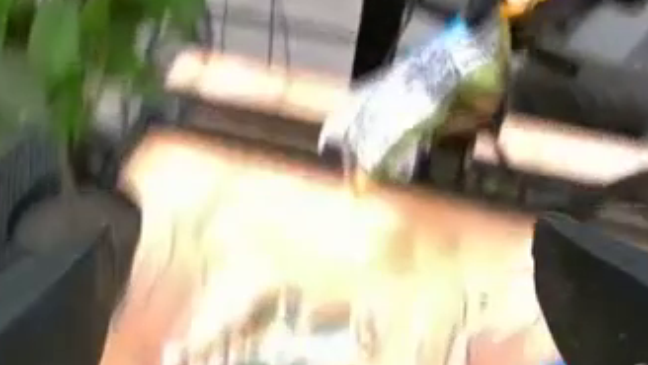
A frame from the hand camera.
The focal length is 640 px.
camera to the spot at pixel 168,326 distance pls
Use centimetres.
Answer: Around 61.1 centimetres.
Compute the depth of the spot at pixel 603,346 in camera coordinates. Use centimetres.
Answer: Around 9.4 centimetres.
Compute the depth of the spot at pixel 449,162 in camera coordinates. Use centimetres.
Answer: Around 78.4 centimetres.
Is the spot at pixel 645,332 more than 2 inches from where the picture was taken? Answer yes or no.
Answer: Yes.
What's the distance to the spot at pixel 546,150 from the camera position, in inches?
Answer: Around 34.0 inches.
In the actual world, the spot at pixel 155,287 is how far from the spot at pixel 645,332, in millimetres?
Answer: Around 603 millimetres.
